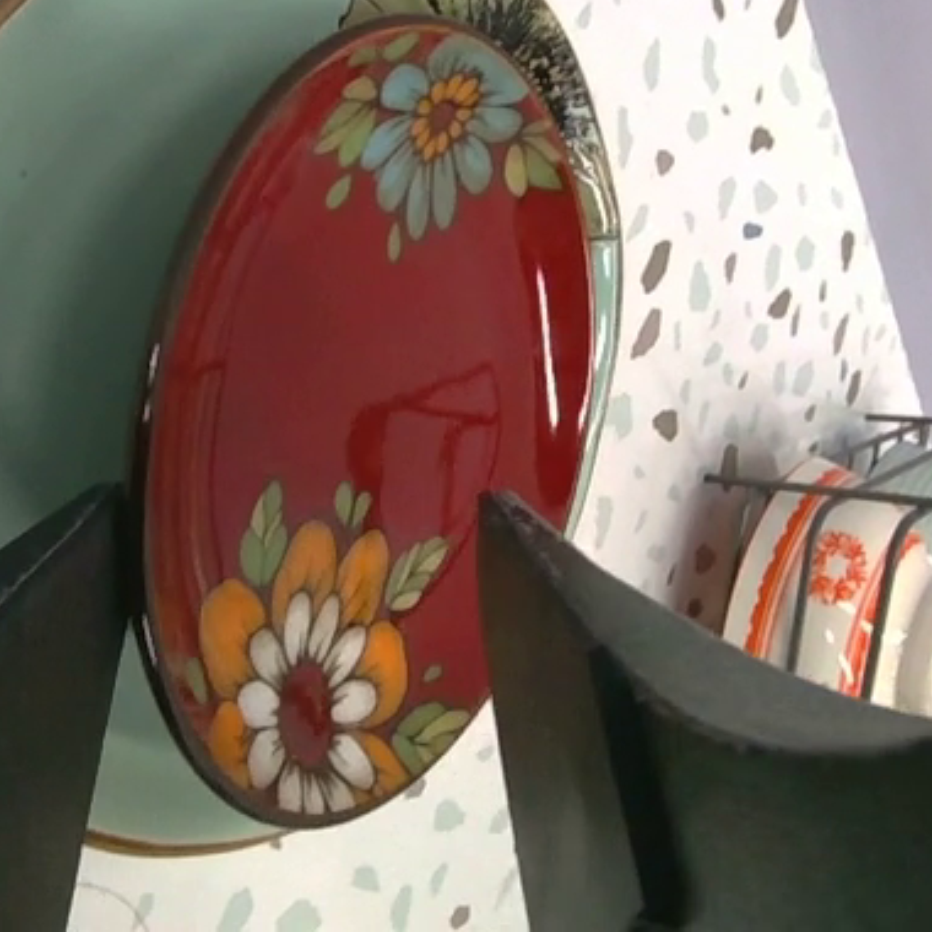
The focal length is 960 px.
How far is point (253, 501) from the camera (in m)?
0.161
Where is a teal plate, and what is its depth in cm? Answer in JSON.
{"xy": [60, 148], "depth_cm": 15.4}
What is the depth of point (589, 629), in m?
0.089
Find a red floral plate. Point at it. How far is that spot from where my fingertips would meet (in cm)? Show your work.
Where the fingertips would meet: at (303, 509), depth ≈ 14.8 cm
Red floral plate: at (371, 361), depth ≈ 18.5 cm
Forward = object depth − fingertip depth = 18.5 − 14.8 = 3.7 cm
Right of the fingertips ≈ 1.1 cm
Down from the fingertips ≈ -2.2 cm
Straight-line distance = √(forward² + right² + down²) = √(3.7² + 1.1² + (-2.2)²) = 4.4 cm
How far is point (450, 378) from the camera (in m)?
0.204
